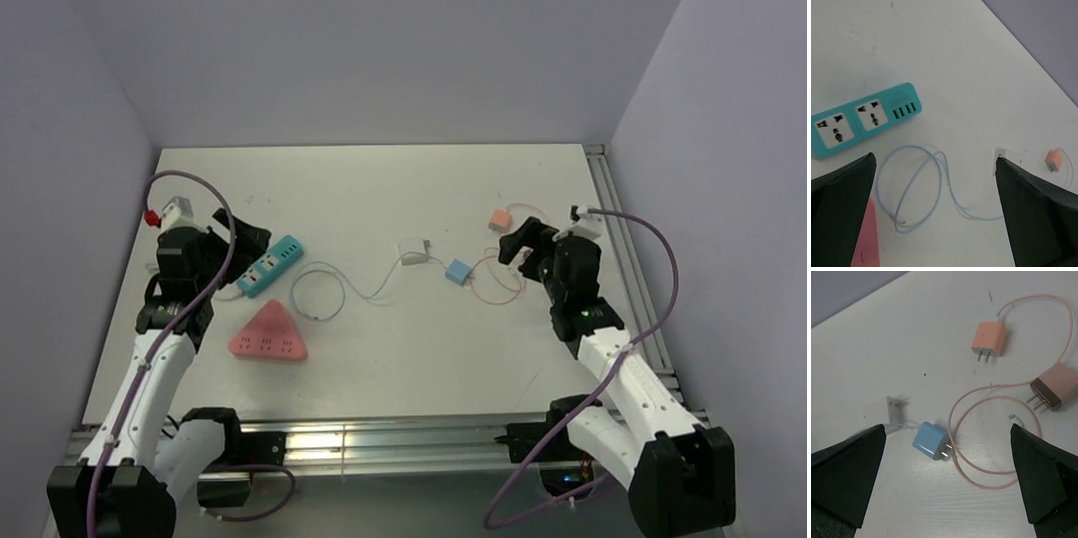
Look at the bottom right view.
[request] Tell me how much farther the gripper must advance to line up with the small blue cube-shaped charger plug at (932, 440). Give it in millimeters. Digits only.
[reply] 74
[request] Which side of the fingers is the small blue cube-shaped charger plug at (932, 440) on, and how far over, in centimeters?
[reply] left 2.6
